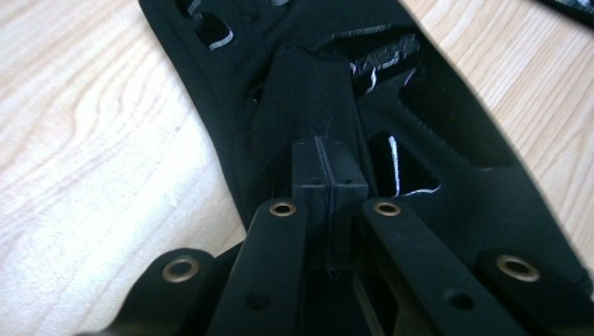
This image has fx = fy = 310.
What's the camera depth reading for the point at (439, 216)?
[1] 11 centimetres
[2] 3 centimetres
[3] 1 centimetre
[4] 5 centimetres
1

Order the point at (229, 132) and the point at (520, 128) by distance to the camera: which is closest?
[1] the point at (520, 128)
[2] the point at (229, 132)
2

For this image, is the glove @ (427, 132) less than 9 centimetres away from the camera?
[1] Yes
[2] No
2

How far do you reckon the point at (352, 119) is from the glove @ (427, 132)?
3 centimetres

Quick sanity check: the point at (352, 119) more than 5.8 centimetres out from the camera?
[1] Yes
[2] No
1

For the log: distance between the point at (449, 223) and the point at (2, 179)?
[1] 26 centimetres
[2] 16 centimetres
2

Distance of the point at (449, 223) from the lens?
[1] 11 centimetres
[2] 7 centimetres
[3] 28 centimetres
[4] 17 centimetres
1

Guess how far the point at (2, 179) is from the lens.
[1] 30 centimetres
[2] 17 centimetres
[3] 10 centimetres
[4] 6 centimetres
3

